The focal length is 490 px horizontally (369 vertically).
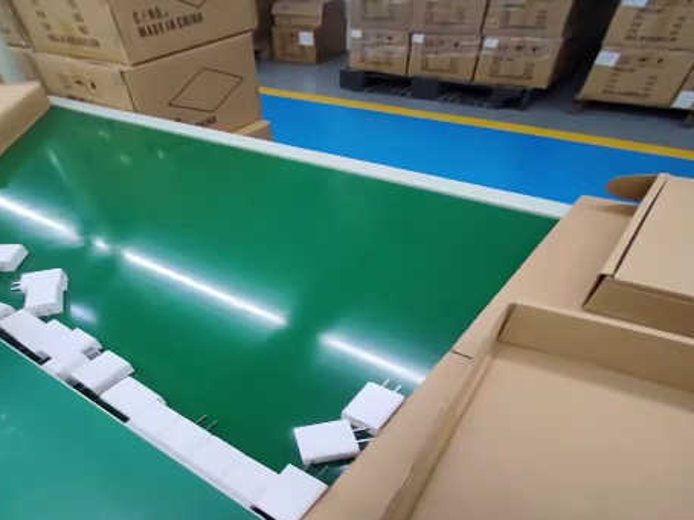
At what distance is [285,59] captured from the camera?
11.530ft

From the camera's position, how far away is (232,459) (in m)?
0.352

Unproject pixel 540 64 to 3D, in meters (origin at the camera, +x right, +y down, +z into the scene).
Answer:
(0.823, -1.113, 2.445)

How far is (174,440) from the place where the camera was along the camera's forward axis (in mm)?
365

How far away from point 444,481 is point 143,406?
10.30 inches

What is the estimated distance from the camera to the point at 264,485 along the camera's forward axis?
0.336m

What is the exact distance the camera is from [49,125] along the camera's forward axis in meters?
1.188

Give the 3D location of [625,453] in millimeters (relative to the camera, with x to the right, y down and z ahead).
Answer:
(207, 194, 375)

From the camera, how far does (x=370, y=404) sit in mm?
406

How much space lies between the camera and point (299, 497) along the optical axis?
1.082 feet

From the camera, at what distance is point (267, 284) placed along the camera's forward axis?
1.430 m

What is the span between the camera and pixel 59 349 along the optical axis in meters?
0.453

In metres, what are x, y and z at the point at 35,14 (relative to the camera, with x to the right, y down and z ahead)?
(-0.661, -0.681, 1.038)
